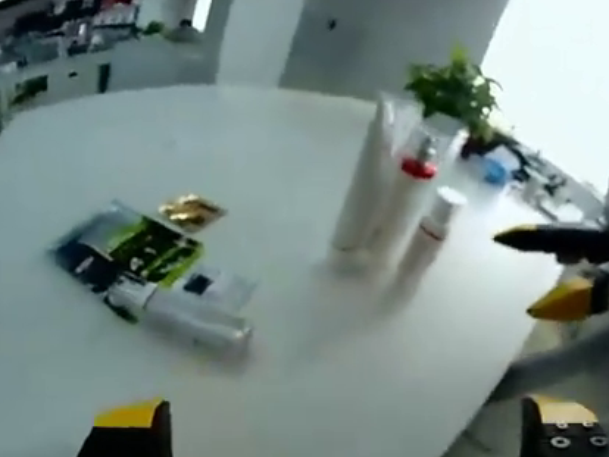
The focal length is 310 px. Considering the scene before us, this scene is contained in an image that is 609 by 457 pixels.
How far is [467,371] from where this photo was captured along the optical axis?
247 mm

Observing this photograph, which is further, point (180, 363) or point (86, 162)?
point (86, 162)

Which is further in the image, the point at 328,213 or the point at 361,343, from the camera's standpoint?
the point at 328,213

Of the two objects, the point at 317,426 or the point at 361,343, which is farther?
the point at 361,343

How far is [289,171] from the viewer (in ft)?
1.680

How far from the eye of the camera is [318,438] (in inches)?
6.94

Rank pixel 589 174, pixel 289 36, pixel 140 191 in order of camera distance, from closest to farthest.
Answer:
pixel 140 191 < pixel 589 174 < pixel 289 36

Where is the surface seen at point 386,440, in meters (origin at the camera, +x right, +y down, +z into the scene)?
(0.057, 0.152, 0.182)

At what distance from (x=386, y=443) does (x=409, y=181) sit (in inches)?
9.20

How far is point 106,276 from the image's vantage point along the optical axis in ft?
0.805

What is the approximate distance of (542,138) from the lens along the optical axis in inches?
66.43

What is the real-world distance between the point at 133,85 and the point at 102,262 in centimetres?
124.2

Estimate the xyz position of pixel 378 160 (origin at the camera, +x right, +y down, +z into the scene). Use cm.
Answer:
(6.1, -5.8, 25.5)

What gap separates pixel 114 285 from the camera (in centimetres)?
22.5

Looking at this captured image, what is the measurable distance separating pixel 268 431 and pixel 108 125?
2.172 feet

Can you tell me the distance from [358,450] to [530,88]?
2478 millimetres

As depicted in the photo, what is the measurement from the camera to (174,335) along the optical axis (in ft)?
0.722

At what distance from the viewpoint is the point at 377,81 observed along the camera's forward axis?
8.608 ft

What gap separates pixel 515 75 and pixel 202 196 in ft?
7.886

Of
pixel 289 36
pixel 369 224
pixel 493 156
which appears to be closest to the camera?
pixel 369 224

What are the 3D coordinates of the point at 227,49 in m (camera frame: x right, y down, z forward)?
(-0.691, -1.562, 2.323)

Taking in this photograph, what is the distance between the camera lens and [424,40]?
2.193 metres

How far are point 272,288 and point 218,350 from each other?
0.085 meters
